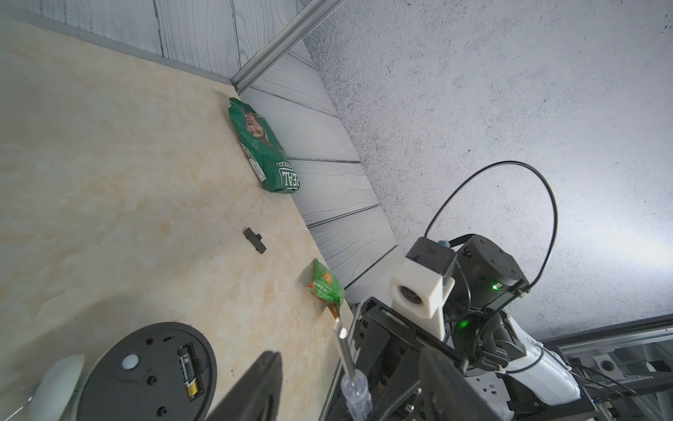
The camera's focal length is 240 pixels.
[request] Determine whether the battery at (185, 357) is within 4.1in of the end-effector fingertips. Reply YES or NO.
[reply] NO.
